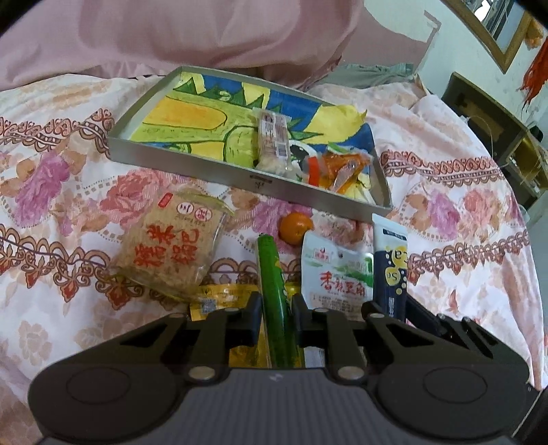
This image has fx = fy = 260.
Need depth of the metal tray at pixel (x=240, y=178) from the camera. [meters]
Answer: About 0.263 meters.
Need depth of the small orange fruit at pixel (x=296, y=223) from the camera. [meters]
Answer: About 0.254 meters.
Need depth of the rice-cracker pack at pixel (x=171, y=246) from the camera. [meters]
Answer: About 0.193 meters.
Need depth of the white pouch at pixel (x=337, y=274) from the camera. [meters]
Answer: About 0.248 meters.
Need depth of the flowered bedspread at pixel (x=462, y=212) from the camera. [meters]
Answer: About 0.362 meters.
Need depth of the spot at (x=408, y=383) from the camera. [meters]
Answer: About 0.050 meters.
